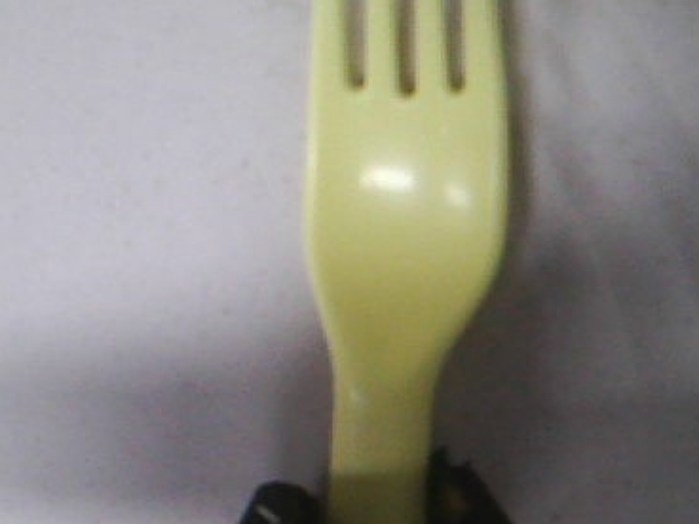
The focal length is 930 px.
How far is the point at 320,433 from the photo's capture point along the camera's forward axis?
122mm

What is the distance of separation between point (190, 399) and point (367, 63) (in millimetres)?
50

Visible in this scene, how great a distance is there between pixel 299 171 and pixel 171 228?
0.018 meters

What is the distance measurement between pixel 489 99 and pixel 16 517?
0.279 feet

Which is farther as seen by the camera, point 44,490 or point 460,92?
point 44,490

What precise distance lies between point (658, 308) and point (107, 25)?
0.248 feet

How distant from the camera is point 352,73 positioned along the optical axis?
11.0cm

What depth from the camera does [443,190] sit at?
0.350 feet

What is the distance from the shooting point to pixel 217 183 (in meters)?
0.118

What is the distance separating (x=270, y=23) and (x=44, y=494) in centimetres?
7.0

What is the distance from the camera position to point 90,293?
122 millimetres

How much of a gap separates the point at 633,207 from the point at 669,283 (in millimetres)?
10

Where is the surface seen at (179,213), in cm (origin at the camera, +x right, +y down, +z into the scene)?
(-2.2, -0.6, 11.9)

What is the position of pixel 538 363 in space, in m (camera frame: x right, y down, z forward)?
(0.024, 0.013, 0.116)

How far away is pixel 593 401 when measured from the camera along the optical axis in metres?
0.116

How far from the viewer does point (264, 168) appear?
11.7cm

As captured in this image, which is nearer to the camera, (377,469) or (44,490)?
(377,469)

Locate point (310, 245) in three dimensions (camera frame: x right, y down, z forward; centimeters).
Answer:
(-0.5, -0.2, 10.9)

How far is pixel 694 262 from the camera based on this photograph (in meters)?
0.113

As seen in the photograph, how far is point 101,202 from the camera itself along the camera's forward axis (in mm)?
120
